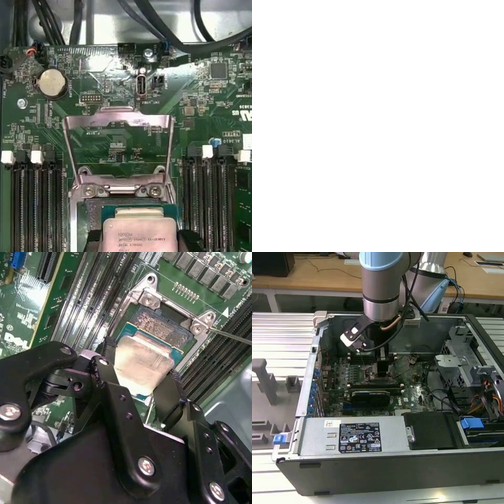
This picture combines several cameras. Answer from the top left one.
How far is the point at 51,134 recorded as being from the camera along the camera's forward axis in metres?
0.195

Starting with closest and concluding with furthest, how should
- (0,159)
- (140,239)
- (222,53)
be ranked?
(140,239) → (0,159) → (222,53)

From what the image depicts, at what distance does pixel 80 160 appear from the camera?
192 millimetres

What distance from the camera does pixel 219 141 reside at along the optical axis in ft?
0.603

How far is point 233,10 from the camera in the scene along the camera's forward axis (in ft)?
0.707

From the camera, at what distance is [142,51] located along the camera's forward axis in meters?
0.200

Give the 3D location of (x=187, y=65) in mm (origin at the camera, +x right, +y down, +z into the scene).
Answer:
(45, -45, 198)

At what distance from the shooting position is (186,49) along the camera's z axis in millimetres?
185

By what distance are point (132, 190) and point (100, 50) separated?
0.347 ft

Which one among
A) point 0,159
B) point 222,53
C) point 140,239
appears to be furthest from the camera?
point 222,53

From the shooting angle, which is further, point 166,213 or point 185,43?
point 185,43

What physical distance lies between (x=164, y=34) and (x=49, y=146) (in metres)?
0.110

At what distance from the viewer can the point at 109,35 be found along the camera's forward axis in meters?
0.217

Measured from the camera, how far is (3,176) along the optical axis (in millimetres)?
191

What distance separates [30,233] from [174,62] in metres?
0.163

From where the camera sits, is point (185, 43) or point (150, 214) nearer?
point (150, 214)

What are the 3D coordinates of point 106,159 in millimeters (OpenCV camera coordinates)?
(-14, 24, 192)

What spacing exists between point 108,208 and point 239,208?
0.087 metres

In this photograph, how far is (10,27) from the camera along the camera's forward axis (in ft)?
0.716

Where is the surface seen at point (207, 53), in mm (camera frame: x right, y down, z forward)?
(60, -53, 199)

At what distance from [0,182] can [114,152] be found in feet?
0.280

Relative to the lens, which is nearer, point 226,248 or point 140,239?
point 140,239

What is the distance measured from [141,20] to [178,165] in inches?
3.93
